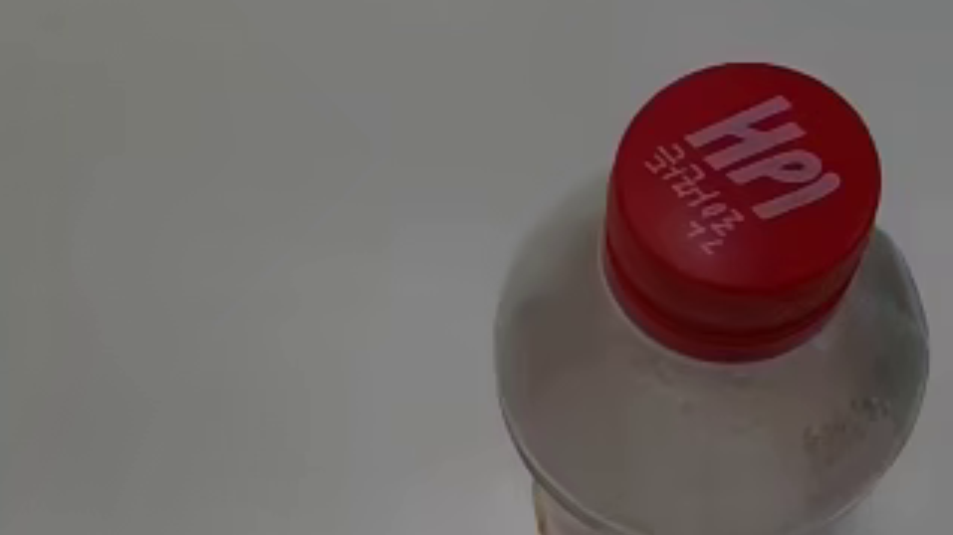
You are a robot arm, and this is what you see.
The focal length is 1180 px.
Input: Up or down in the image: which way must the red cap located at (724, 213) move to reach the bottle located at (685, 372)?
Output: down
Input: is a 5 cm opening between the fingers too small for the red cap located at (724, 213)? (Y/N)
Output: N
